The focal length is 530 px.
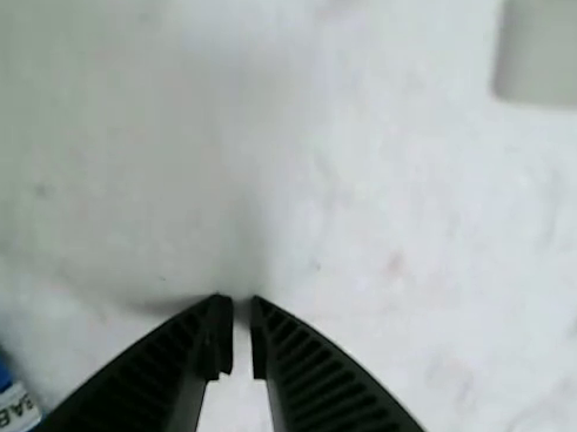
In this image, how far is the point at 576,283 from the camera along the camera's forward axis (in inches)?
6.49

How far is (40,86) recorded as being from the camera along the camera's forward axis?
12.8cm

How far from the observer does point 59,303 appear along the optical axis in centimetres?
15.7

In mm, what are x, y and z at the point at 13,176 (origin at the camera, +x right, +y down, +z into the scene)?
(-73, -10, 138)

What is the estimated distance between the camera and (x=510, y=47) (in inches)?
5.20

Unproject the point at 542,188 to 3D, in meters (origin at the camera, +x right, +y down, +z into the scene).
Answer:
(0.069, -0.007, 0.150)

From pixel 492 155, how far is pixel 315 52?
0.180 feet

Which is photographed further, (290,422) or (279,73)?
(279,73)

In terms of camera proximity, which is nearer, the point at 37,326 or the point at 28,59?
the point at 28,59

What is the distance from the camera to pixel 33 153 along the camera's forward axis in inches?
5.32

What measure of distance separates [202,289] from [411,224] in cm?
6.4

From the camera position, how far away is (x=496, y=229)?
6.10 inches

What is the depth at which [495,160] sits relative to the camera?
0.477 ft

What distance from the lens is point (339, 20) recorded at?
126mm

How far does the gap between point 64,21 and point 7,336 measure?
99mm

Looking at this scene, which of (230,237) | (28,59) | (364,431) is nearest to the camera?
(364,431)

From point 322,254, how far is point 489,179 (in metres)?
0.049

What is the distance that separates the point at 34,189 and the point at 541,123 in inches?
5.26

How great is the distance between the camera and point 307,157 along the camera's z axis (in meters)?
0.141

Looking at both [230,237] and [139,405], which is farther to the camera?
[230,237]

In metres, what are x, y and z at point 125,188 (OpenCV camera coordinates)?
(-0.044, -0.007, 0.142)

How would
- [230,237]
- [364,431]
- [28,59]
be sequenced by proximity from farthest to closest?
[230,237] > [28,59] > [364,431]

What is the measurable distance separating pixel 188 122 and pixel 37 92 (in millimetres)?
37
